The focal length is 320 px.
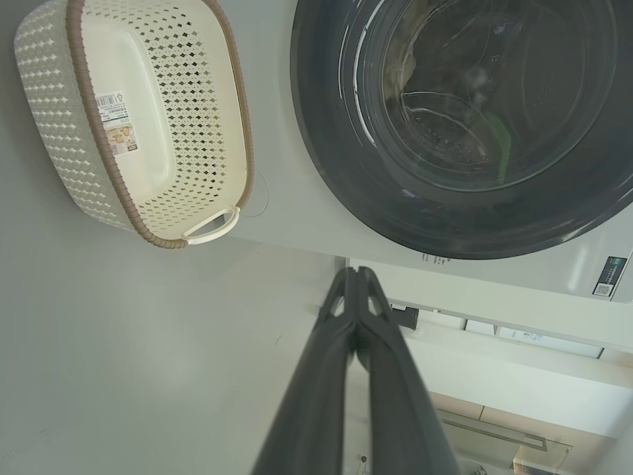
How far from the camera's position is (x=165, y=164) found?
51.8 cm

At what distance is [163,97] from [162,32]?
0.09 meters

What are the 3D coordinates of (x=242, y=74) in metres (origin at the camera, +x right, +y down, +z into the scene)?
(-0.101, -0.225, 0.447)

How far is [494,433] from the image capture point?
3.38 meters

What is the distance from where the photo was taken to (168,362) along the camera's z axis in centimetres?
59.2

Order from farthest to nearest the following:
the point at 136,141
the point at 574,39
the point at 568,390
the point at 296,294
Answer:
the point at 568,390
the point at 296,294
the point at 136,141
the point at 574,39

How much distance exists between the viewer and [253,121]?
509 mm

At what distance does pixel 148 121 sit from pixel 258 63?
179 mm

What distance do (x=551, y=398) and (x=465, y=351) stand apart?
3.210 ft

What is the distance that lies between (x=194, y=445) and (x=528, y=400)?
3662 mm

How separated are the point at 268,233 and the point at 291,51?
12.10 inches

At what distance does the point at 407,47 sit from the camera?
0.41m

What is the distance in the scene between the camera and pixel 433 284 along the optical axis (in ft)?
4.05

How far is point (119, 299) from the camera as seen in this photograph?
19.38 inches

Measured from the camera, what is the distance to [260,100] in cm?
48.9

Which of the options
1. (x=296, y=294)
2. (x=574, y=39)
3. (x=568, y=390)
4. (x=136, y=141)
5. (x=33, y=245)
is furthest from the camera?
(x=568, y=390)

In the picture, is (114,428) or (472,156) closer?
(472,156)

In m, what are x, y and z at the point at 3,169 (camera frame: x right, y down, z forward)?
(-0.319, -0.069, 0.349)

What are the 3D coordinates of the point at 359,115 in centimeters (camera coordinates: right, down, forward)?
(6.0, -16.9, 43.5)

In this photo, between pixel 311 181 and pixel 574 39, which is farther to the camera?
pixel 311 181

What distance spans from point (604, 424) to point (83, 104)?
14.708 feet

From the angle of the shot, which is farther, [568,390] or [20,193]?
[568,390]

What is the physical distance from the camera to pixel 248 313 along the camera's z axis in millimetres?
812
